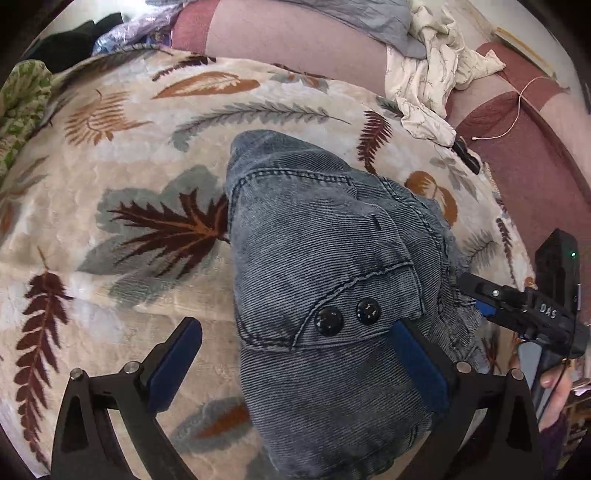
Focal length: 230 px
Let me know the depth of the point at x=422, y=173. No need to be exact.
Roughly 32 cm
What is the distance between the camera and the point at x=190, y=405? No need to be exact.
Roughly 11 cm
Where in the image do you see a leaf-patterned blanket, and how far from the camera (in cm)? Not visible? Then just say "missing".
x=122, y=184, 16 cm
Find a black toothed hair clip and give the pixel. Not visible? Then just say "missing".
missing
